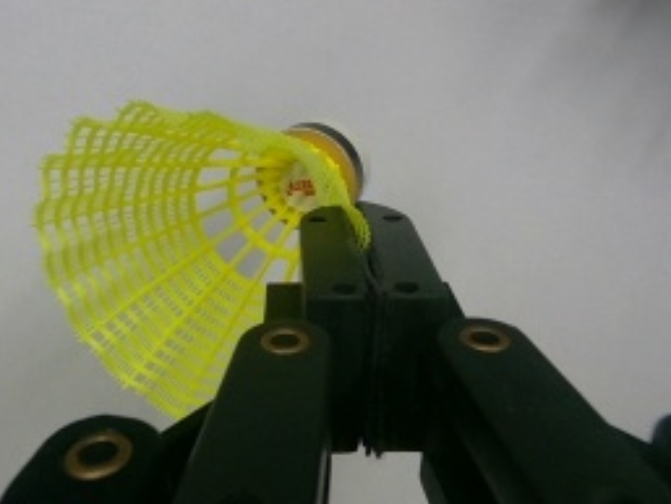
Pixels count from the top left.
Question: distance from camera to the surface at (667, 207) (m)? Return JSON.
Answer: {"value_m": 0.23}

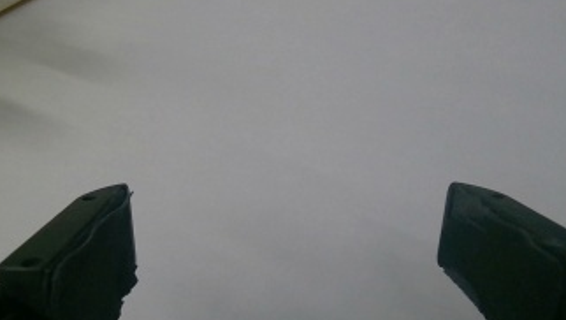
Question: distance from camera to the surface at (129, 138) (m)? Return JSON.
Answer: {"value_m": 0.20}

